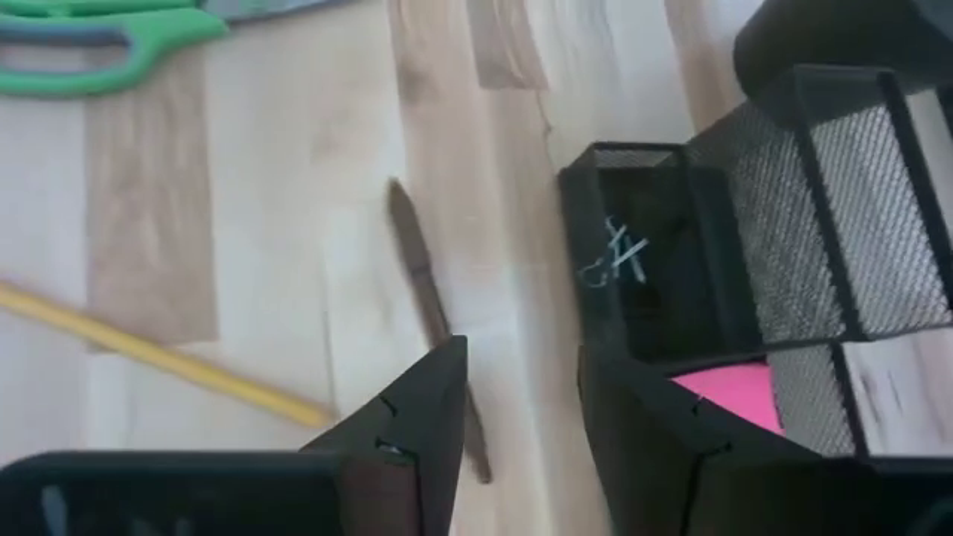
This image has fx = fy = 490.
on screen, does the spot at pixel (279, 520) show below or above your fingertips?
below
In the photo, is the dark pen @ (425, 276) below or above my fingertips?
above
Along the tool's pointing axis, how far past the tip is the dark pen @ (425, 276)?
4.6 in
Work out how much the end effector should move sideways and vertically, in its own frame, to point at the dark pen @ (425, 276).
1.4 in to the left, then 1.0 in down
